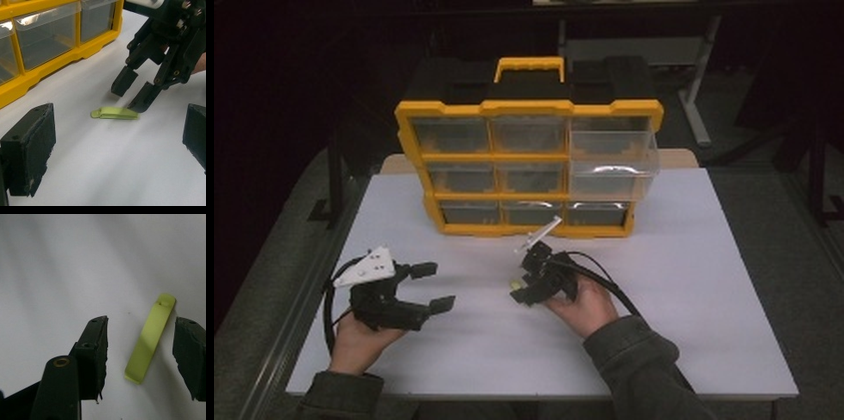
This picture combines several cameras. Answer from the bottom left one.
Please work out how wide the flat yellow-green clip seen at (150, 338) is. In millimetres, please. Just about 12 millimetres.
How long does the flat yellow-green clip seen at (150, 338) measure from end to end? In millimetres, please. Probably 68 millimetres.
